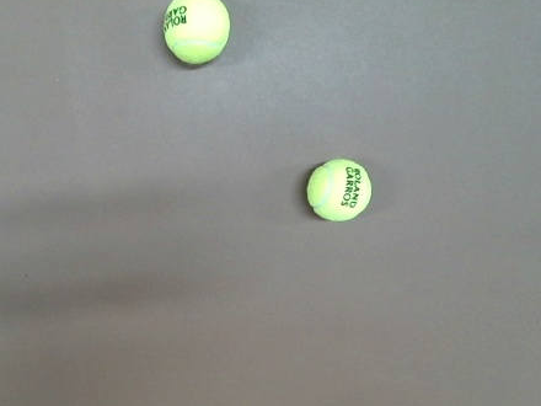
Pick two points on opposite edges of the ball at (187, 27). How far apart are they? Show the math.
Physical size: about 6.5 cm
Edge pixels: (164, 27), (229, 27)
Size in the image = 229 - 164 = 65 px
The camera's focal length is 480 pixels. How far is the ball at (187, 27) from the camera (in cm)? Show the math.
Distance from the camera = focal length * physical size / size in the image = 480 * 6.5 / 65 = 48.0 cm
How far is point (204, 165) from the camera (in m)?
0.558
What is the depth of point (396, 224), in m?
0.579
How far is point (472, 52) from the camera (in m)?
0.523
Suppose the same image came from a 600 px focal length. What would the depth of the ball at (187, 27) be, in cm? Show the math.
Distance from the camera = focal length * physical size / size in the image = 600 * 6.5 / 65 = 60.0 cm
